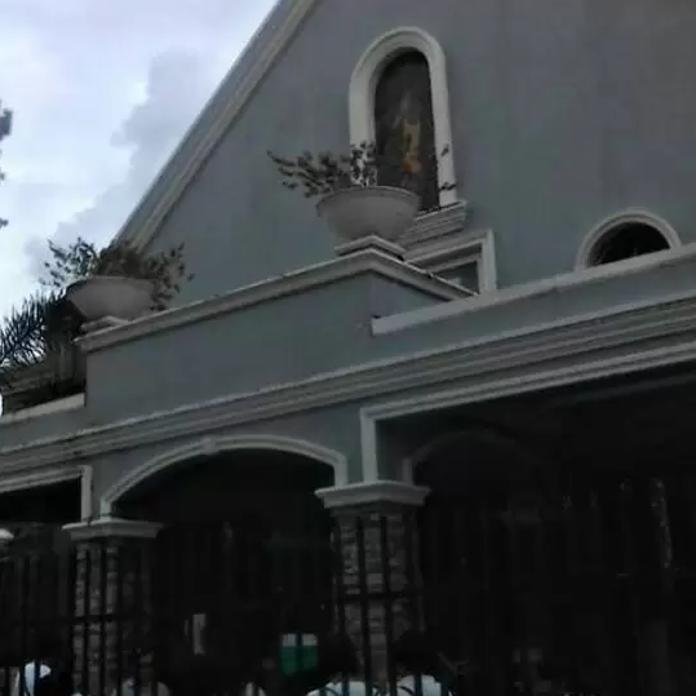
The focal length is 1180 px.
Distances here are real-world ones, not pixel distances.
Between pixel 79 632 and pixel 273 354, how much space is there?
13.7 feet

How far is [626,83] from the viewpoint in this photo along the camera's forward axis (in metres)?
12.6

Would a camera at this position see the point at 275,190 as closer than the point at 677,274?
No

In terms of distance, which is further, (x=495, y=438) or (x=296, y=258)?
(x=296, y=258)

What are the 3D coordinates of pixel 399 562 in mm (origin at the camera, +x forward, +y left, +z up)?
(8151, -357, -1481)

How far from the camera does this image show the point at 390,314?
9.96 m

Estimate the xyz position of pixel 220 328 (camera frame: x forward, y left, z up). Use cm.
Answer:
(1082, 117, 18)

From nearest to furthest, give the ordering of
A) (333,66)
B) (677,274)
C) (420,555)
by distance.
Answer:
(420,555) < (677,274) < (333,66)

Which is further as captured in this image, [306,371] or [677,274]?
[306,371]

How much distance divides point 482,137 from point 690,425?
4.43 metres

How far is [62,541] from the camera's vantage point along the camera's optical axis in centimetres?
1237

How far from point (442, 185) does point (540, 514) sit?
362 inches

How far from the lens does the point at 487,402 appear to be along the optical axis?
9206 millimetres

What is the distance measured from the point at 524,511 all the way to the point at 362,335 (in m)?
4.53

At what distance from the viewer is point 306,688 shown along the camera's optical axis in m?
5.49

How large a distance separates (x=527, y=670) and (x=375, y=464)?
4.67 metres

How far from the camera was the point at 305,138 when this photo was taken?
15335 millimetres

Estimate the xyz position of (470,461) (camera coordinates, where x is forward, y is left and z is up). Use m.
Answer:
(11.59, -1.21, -1.12)

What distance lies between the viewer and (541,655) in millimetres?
4866

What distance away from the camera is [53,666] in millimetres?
6477

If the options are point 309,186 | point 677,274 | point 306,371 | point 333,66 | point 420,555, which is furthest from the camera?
point 333,66

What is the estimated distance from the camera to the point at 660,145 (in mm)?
12188

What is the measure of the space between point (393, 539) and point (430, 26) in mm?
8003
